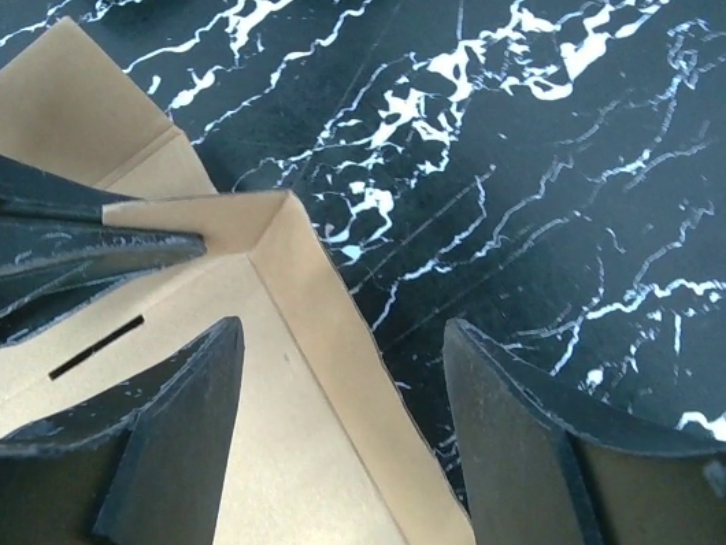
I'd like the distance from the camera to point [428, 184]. Around 27.4 cm.
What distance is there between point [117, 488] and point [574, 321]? Around 23.4 cm.
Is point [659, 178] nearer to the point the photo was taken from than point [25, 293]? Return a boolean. False
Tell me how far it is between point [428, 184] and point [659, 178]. Around 11.5 cm.
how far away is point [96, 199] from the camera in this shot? Around 16.1 cm.
